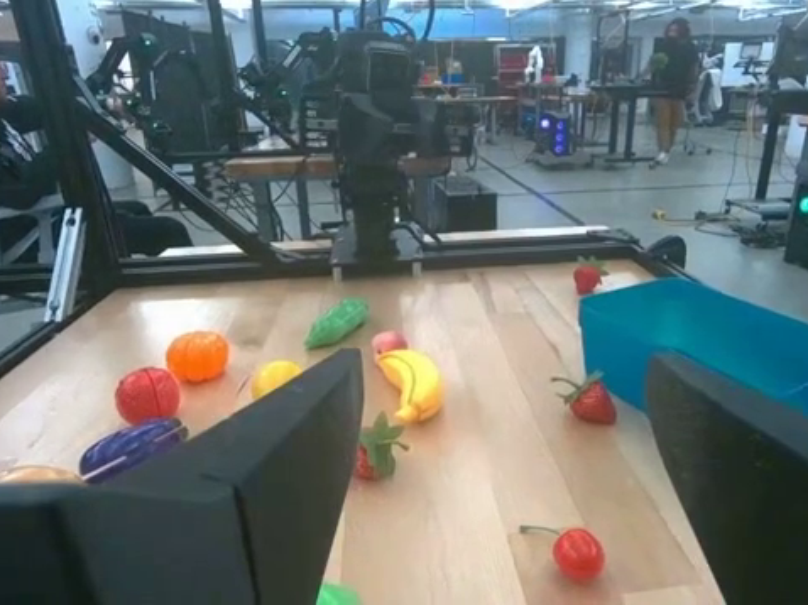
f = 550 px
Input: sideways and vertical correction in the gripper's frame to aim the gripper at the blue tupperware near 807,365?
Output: Right by 0.265 m; down by 0.141 m.
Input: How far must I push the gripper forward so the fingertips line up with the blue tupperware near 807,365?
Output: ~0.282 m.
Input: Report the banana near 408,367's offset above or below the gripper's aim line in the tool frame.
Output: Down by 0.157 m.
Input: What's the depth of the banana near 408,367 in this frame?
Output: ~0.453 m.
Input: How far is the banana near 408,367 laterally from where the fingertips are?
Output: Left by 0.045 m.
